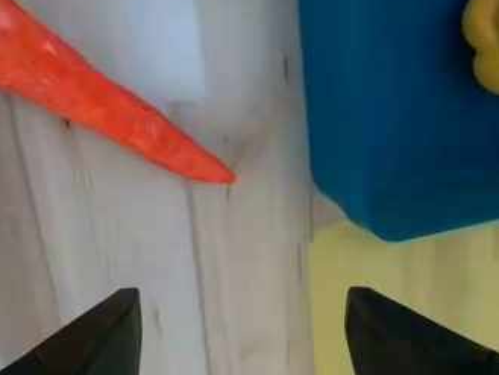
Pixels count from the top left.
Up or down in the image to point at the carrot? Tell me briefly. Nudge it up.
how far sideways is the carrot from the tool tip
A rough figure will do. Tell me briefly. For the carrot: 9 cm to the left.
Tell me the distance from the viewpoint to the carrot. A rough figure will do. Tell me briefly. It's roughly 20 cm from the lens.
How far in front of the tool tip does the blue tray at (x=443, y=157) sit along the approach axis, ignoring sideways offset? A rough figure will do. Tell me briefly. Estimated 20 cm.
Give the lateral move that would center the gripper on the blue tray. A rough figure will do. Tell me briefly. 14 cm to the right or so.
